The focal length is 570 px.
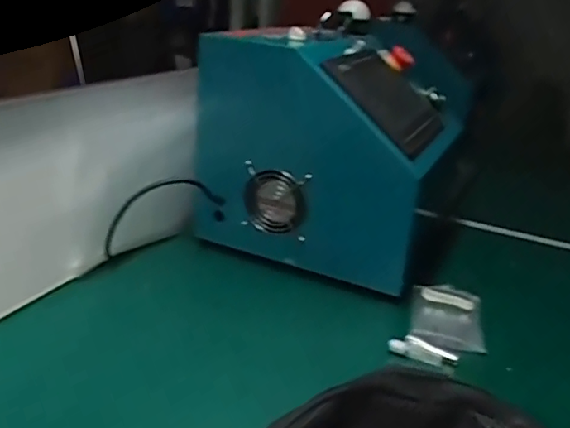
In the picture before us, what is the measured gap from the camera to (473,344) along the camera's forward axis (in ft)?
1.989

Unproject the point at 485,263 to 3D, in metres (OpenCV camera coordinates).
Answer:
(0.327, 0.081, 0.921)

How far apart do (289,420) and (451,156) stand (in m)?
0.630

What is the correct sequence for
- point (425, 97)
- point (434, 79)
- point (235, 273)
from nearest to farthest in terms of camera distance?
point (235, 273), point (425, 97), point (434, 79)

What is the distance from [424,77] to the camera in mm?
1207

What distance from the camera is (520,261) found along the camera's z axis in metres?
0.868

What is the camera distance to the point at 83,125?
0.615 metres

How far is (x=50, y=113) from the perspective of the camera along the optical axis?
597mm

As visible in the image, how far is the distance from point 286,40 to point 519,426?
1.682 ft

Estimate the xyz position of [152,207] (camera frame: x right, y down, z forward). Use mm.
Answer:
(-166, -8, 713)

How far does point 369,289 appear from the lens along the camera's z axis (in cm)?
68.8

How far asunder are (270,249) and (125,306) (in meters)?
0.190

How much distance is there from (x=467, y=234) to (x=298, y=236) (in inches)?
14.72

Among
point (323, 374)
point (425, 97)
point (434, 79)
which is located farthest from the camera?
point (434, 79)

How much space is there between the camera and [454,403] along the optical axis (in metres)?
0.366

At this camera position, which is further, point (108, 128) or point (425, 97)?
point (425, 97)

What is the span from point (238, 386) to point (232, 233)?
20.0 cm

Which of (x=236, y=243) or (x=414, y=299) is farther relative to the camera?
(x=236, y=243)

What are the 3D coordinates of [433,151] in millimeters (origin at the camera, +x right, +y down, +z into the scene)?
(187, -78, 710)

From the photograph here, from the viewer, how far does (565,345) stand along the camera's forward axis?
0.908 m

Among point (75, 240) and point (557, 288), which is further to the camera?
point (557, 288)

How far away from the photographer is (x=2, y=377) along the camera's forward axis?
0.564 meters

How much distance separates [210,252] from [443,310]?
30.7 cm
